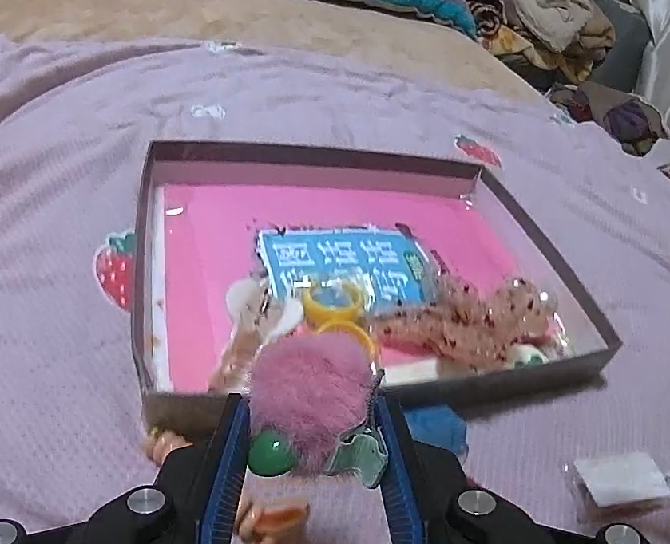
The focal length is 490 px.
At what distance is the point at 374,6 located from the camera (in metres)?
1.154

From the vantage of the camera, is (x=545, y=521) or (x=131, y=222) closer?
(x=545, y=521)

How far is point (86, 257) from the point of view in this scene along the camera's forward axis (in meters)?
0.285

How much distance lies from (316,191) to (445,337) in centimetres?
19.1

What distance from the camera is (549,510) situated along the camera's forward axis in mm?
231

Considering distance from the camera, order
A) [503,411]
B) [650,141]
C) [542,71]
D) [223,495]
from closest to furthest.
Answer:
1. [223,495]
2. [503,411]
3. [650,141]
4. [542,71]

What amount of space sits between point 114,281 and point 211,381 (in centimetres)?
9.5

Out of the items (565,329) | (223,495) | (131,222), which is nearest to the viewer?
(223,495)

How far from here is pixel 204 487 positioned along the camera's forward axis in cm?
8.2

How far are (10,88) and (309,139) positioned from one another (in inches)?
12.47

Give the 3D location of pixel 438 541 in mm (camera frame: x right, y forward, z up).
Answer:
(18, 71, -44)

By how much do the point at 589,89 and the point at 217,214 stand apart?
1.791 meters

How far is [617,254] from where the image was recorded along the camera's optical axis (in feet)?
1.527

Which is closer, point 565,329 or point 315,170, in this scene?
point 565,329

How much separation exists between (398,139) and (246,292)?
339 mm

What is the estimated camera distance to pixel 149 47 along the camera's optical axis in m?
0.553

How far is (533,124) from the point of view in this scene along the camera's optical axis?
2.348 feet

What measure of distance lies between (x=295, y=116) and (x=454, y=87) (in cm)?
38.1

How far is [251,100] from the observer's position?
0.504m

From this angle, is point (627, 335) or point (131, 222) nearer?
point (131, 222)

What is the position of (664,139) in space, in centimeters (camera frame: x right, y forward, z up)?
(119.9, 144.6, 49.0)

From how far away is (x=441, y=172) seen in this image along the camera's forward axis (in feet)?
1.459

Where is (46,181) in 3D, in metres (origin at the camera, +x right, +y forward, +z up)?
(-0.214, 0.318, 0.070)
